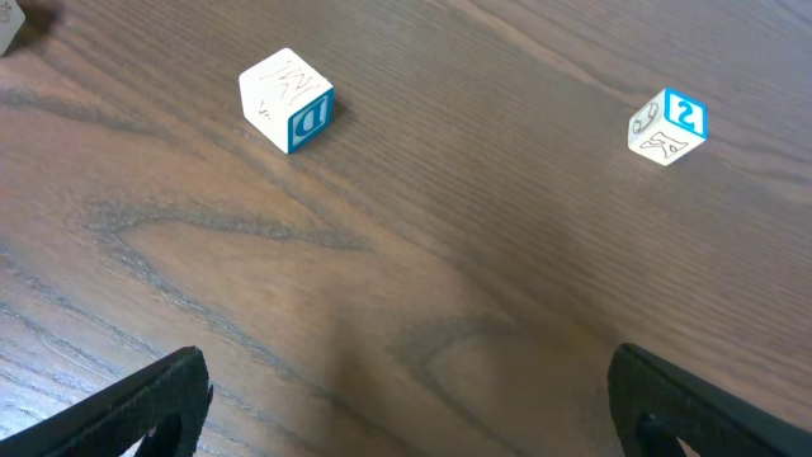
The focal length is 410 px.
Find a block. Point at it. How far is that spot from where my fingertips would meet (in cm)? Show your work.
Where the fingertips would meet: at (401, 378), depth ~ 9.5 cm
Block: at (286, 93), depth ~ 17.6 cm
Ahead = object depth - fingertip depth = 17.6 - 9.5 = 8.1 cm
Right of the fingertips ~ -5.0 cm
Down from the fingertips ~ -9.2 cm
Straight-line distance = sqrt(ahead**2 + right**2 + down**2) = sqrt(8.1**2 + (-5.0)**2 + (-9.2)**2) = 13.2 cm
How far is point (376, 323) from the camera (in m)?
0.179
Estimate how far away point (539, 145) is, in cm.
24.6
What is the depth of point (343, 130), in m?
0.216
